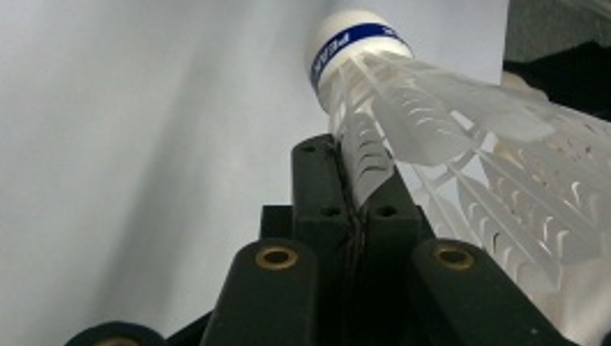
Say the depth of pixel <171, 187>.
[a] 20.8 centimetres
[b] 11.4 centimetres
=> [a] 20.8 centimetres
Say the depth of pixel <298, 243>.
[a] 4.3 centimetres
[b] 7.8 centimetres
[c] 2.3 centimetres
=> [b] 7.8 centimetres
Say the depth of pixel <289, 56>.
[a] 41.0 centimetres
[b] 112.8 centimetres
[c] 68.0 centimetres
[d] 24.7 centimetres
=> [d] 24.7 centimetres
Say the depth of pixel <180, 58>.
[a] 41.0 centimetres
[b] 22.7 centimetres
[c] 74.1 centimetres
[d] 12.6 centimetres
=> [b] 22.7 centimetres
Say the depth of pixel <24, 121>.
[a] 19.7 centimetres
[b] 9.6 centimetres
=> [a] 19.7 centimetres
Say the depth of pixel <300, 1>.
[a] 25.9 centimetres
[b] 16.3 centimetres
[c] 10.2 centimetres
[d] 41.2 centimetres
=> [a] 25.9 centimetres
